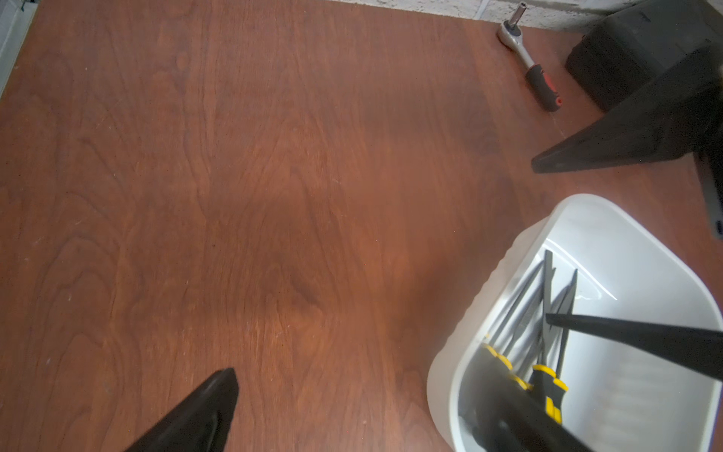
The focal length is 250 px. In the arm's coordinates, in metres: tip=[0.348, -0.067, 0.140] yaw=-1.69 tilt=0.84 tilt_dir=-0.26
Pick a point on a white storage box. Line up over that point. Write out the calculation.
White storage box: pixel (638, 403)
Going straight down, the gripper lands at: (335, 348)
Gap right in the image: about 0.276 m
Gap up in the image: about -0.046 m
Image right, in the arm's axes = (cos(yaw), sin(yaw)) = (cos(-1.69), sin(-1.69)) = (-0.119, -0.993)
Image up, in the arm's axes = (-sin(yaw), cos(yaw)) = (0.993, -0.119)
Move = gap right * image right + gap up * image up = 0.276 * (-0.119, -0.993) + (-0.046) * (0.993, -0.119) = (-0.079, -0.269) m
Goal = tip + move = (0.348, -0.067) + (-0.079, -0.269) = (0.269, -0.336) m
Length of the move = sqrt((-0.079)^2 + (-0.269)^2) = 0.280 m
Already lined up (within 0.02 m)? 0.280 >= 0.02, so no
